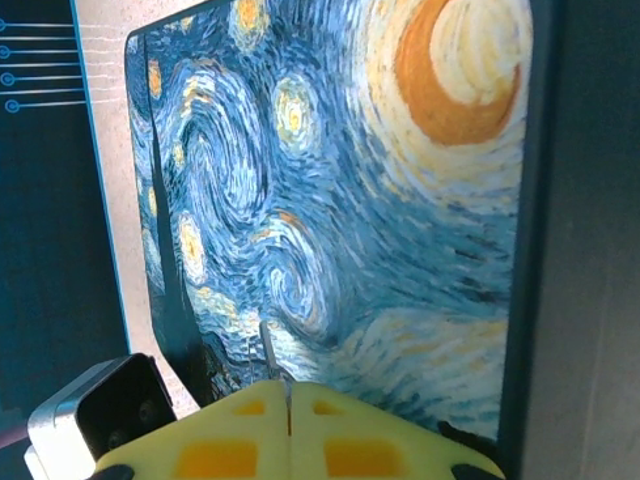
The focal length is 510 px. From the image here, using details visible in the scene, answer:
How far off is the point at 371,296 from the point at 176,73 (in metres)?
0.09

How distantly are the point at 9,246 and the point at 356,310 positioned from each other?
2.349ft

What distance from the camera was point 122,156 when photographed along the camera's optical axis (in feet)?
1.76

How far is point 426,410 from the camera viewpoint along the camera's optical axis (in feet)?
0.26

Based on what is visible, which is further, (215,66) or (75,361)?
(75,361)

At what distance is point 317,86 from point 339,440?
0.06 m

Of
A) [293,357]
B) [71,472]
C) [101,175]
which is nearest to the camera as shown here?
[293,357]

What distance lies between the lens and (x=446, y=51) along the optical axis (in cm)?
6.3

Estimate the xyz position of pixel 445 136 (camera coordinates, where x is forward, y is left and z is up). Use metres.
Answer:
(0.065, -0.016, 0.013)

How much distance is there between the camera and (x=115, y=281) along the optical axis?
740 mm

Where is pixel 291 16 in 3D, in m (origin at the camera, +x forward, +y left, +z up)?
(0.088, 0.005, 0.039)

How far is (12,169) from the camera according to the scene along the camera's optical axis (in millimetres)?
662

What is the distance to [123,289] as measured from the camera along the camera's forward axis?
65.2 centimetres

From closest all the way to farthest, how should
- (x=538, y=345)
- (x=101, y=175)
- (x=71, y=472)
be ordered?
(x=538, y=345) < (x=71, y=472) < (x=101, y=175)

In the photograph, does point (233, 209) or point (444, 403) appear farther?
point (233, 209)

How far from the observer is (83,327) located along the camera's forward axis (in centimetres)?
71.7

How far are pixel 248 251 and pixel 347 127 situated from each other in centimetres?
5.0

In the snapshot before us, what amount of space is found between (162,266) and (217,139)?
0.07 m

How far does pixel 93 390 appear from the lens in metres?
0.17

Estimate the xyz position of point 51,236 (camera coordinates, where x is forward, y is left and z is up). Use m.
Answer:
(0.691, 0.376, 0.005)

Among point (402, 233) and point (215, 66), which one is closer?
point (402, 233)

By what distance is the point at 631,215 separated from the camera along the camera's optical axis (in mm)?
68

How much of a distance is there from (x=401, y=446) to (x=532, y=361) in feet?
0.07
